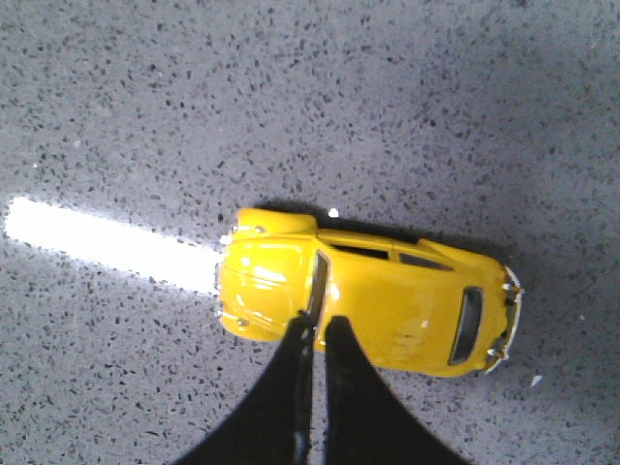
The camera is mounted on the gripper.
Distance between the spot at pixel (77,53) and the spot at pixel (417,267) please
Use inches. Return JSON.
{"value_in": 6.1}
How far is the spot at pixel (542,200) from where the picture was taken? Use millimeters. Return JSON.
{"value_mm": 184}
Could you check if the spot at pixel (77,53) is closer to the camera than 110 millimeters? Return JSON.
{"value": false}
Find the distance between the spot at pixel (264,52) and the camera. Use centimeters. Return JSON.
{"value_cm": 18.5}
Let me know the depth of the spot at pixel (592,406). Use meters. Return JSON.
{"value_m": 0.186}
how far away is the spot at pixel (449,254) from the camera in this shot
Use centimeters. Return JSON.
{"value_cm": 16.8}
